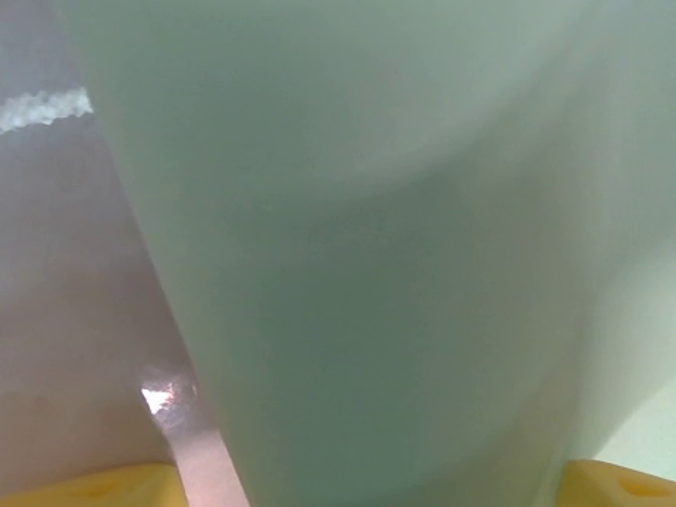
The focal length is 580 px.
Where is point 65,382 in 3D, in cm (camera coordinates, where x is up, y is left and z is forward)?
(-1.8, 3.8, 8.2)

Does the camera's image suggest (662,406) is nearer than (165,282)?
No

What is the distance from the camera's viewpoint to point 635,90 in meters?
0.08

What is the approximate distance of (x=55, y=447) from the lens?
85mm

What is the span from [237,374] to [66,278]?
0.03m

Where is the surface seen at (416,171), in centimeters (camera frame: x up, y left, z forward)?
(1.1, -1.1, 7.9)

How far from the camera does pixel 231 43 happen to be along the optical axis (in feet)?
0.23

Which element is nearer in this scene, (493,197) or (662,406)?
(493,197)

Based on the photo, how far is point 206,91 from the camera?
71 mm

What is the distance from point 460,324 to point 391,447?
0.02 meters

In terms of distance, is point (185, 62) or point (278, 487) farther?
point (278, 487)

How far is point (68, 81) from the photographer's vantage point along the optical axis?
69 millimetres

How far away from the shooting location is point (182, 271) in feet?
0.26

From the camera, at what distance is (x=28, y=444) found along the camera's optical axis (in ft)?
0.27

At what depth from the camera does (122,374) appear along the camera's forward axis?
83 mm

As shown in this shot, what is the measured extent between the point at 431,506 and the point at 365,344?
35mm

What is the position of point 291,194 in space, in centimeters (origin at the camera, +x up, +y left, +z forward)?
(0.8, 0.6, 7.7)

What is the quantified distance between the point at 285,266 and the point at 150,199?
0.064 feet

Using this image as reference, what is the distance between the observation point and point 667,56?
83 mm

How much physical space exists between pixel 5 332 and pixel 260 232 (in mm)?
36
